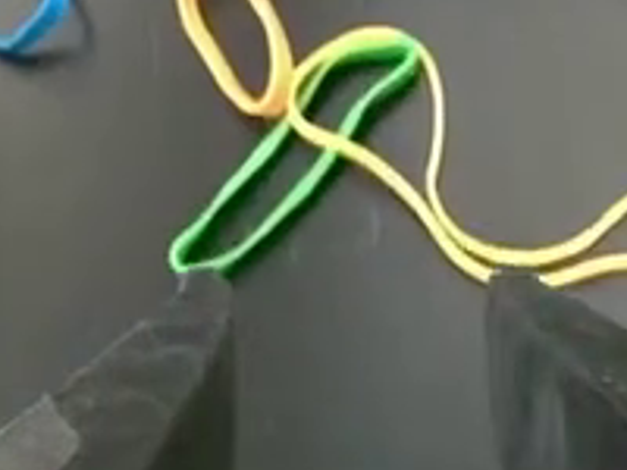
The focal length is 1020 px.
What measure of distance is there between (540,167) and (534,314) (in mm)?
151

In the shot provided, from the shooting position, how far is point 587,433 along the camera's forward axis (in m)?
0.082

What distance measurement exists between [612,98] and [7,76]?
6.44 inches

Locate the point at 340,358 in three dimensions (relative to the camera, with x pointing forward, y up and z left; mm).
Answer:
(234, -28, -6)

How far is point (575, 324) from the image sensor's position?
0.304 ft

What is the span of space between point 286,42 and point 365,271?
66mm

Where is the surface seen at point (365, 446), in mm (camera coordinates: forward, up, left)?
(226, -45, -11)

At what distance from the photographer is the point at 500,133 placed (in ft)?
0.808

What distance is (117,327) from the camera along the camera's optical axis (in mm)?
249

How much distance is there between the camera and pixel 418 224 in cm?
24.2

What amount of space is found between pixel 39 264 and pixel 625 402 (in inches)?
8.04

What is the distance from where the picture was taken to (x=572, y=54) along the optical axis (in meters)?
0.250

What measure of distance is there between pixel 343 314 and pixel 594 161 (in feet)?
0.225

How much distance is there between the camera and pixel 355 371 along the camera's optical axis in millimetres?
233

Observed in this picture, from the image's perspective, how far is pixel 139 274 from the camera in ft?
0.827

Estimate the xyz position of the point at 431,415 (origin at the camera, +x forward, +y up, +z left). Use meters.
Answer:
(0.226, -0.038, -0.025)

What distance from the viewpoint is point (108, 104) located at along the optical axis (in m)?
0.272
